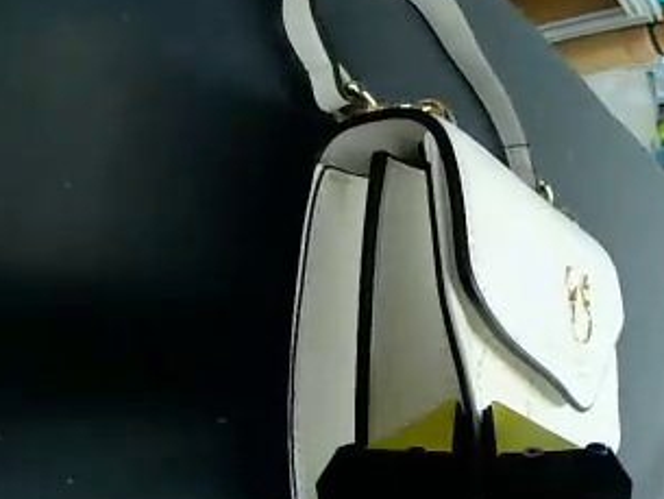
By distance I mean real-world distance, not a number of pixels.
<question>Could you work out the distance between point (556, 11) and point (321, 262)?</question>
<answer>1216 mm</answer>
<question>what is distance of point (194, 417) to the camera</question>
<answer>138 mm</answer>
<question>Depth ordering question: point (556, 11) in front of point (399, 77) relative to the camera? Return a boolean.</question>
<answer>false</answer>
<question>Measure how far point (194, 417) and point (388, 297) are from each other.</question>
<answer>75 mm</answer>
<question>Tell me which of point (484, 360) and point (321, 262) is more distant from the lens.</question>
<answer>point (321, 262)</answer>
